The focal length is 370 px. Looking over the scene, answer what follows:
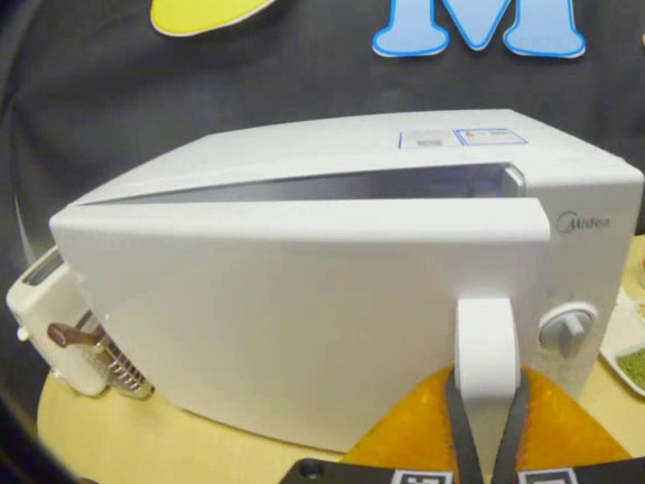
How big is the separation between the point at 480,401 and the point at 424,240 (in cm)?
7.1

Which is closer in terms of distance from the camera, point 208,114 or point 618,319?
point 618,319

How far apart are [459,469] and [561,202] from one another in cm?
15.2

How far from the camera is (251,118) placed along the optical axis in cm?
53.7

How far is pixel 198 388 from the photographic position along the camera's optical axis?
26.2 centimetres

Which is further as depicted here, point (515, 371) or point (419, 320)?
point (419, 320)

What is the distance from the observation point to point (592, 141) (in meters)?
0.455

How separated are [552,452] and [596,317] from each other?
167mm

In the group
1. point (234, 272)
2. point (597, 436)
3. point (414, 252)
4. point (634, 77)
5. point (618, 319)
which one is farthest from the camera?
point (634, 77)

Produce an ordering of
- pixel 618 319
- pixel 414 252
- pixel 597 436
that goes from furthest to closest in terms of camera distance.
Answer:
pixel 618 319, pixel 414 252, pixel 597 436

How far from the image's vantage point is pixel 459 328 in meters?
0.122

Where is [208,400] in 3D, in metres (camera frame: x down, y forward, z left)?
(0.148, 0.273, 0.114)

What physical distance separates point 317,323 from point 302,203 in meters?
0.062

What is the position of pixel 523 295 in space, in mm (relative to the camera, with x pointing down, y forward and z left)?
(26, 123, -77)

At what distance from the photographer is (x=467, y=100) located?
48.1 cm

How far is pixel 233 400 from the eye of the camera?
253 mm

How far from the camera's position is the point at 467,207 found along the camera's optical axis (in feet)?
0.417

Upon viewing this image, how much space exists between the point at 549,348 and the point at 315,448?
241mm

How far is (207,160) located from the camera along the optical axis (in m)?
0.272

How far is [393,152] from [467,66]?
0.389m

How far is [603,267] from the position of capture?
0.540ft

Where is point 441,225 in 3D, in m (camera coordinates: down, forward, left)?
(-0.007, 0.124, -0.043)

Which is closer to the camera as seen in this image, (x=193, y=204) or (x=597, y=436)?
(x=597, y=436)
